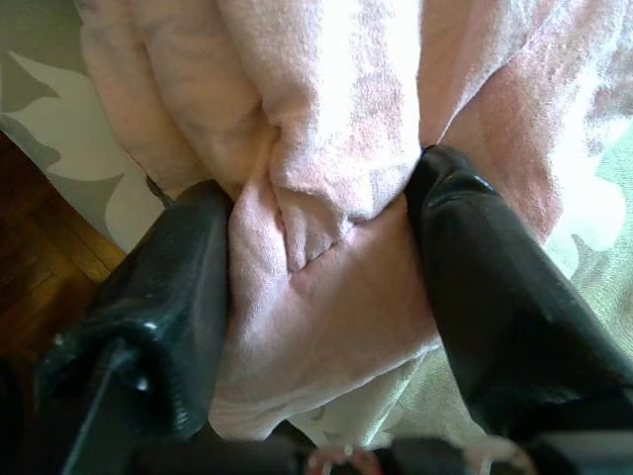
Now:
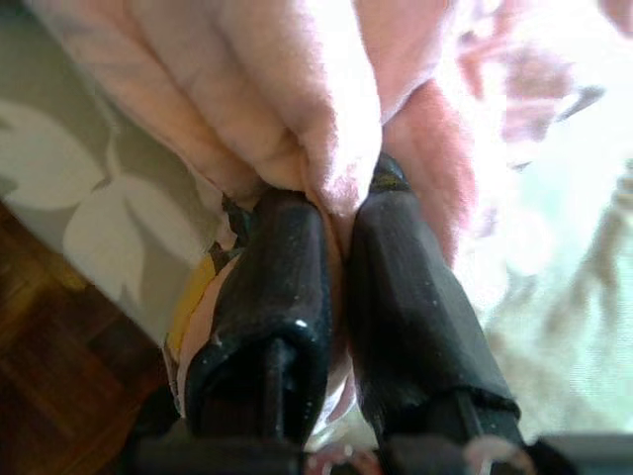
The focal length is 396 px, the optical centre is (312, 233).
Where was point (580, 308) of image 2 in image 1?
out of view
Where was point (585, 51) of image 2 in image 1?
out of view
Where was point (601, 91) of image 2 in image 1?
out of view
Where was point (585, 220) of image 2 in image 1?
out of view
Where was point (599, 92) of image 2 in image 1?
out of view
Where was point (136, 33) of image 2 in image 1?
out of view
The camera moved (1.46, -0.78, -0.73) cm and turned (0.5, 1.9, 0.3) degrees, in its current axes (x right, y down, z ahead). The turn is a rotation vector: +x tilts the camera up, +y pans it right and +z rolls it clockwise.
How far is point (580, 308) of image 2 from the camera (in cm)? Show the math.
In image 1: out of view, so can't triangulate
Depth ≈ 12.0 cm
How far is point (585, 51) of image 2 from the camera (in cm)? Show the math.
In image 1: out of view, so can't triangulate
Depth ≈ 9.9 cm
